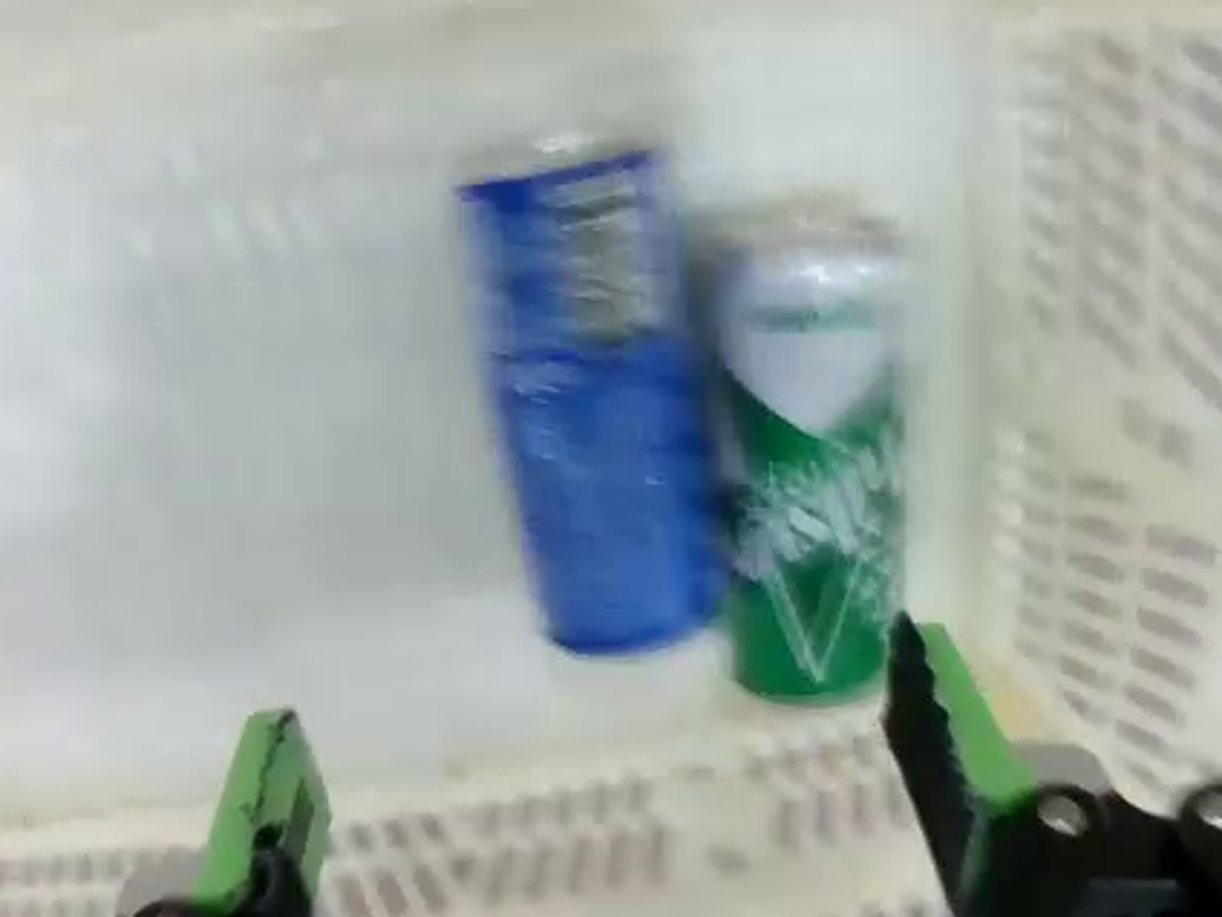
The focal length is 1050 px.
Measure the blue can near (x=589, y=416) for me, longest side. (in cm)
13.7 centimetres or so.
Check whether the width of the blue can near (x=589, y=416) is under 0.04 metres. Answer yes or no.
No
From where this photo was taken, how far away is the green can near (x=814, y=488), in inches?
10.2 inches, roughly.
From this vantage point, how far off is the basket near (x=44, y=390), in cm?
The basket near (x=44, y=390) sits about 28.1 centimetres away.
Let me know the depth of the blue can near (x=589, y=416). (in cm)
I'd say 24.9 centimetres.
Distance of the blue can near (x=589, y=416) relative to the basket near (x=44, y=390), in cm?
About 15.8 centimetres.
